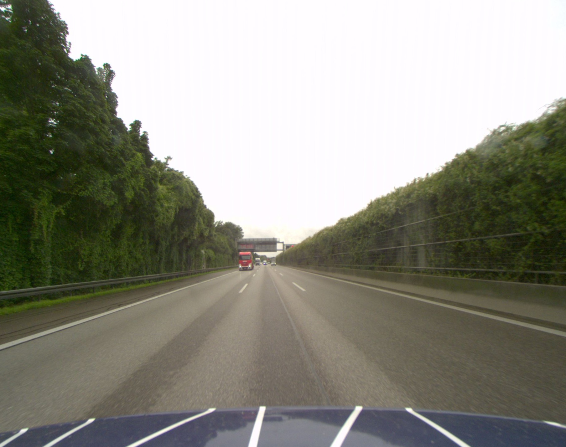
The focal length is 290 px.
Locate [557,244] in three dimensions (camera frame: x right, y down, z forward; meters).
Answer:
(6.22, 0.55, 6.98)

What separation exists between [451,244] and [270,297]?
7431 millimetres

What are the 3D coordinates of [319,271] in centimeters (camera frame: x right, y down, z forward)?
(397, 558, 3209)

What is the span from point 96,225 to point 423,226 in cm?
1795

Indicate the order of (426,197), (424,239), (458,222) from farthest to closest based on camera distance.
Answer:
(424,239)
(426,197)
(458,222)

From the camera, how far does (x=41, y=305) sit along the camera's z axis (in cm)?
1083

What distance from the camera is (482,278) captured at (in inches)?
366

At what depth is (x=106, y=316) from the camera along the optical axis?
28.7 feet

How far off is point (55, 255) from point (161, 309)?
8934mm

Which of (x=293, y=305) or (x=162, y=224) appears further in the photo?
(x=162, y=224)

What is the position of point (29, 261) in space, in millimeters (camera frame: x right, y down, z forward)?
(-12219, 1817, 12722)

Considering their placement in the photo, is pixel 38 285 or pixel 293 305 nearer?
pixel 293 305

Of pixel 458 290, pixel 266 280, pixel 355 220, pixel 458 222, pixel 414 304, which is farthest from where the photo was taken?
pixel 266 280

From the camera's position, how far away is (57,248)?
1452 cm

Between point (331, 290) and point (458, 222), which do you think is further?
point (331, 290)

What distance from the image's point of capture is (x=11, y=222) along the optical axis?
11691mm

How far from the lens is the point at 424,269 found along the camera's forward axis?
506 inches

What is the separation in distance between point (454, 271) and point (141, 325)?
10650 mm

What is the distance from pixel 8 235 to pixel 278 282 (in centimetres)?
1575

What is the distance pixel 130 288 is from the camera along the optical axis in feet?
62.2

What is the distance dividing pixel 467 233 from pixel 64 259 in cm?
1912

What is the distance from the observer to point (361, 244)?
20.6 metres

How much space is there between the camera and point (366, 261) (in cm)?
1893
